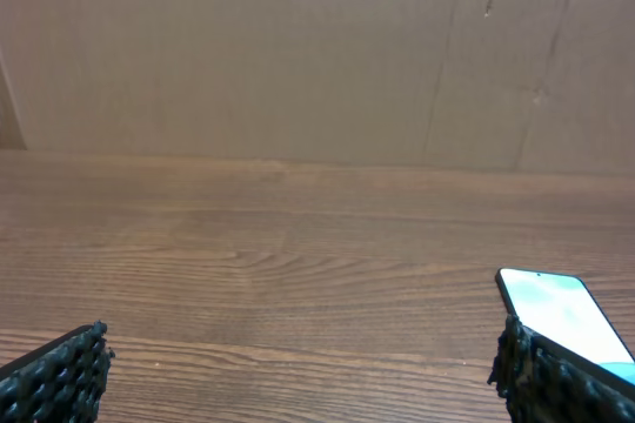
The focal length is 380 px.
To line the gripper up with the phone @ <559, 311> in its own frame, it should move 23 cm to the right and 15 cm down.
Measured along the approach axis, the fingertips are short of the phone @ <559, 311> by 18 cm.
